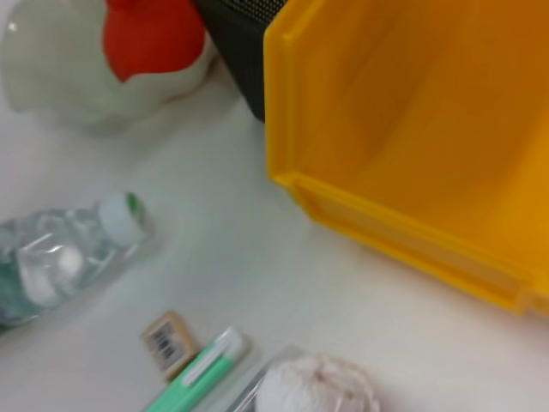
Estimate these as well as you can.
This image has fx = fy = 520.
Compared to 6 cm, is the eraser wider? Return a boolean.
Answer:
False
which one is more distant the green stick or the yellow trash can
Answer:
The yellow trash can
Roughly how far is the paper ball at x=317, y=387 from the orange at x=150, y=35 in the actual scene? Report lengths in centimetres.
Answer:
26.3 cm
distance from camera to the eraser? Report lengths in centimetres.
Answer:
28.1 cm
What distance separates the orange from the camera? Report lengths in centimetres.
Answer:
36.2 cm
